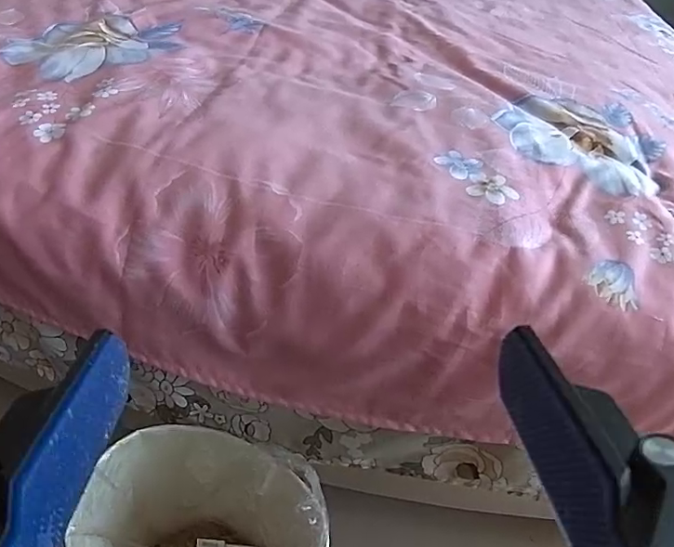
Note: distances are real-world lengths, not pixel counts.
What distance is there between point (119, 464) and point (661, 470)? 573 mm
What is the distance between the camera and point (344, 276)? 446 mm
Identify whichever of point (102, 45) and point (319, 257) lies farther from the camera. Point (102, 45)
